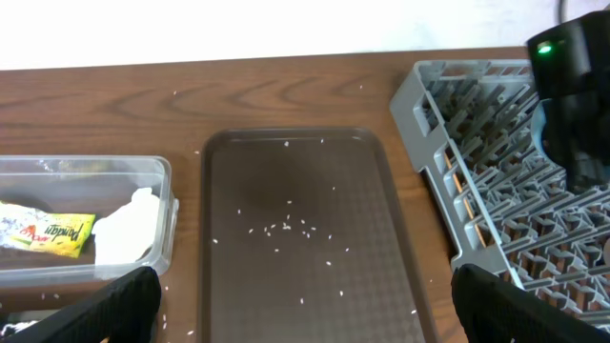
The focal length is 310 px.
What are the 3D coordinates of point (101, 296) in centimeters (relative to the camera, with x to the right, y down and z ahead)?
(-4.8, 2.9, 7.1)

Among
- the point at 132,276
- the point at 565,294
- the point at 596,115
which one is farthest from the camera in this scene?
the point at 565,294

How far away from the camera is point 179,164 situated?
18.75 inches

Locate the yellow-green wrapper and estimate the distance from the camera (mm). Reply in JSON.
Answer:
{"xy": [48, 232], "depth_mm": 390}

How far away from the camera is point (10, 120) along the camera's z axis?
0.470 meters

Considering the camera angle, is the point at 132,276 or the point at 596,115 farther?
the point at 596,115

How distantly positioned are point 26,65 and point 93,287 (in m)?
0.407

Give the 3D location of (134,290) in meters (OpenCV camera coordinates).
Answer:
(-0.046, 0.032, 0.082)

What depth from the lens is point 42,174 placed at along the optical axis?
0.371m

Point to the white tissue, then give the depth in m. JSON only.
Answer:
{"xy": [125, 224], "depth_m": 0.392}

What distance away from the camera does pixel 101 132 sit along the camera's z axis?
18.99 inches

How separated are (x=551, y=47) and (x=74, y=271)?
1.663ft

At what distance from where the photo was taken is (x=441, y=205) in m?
0.479

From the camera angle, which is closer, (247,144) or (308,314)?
(308,314)

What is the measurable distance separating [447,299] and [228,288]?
1.002ft

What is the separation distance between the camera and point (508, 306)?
2.81 inches

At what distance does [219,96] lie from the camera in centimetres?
55.3

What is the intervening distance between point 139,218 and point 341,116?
368 mm

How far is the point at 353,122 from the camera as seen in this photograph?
57.1 centimetres
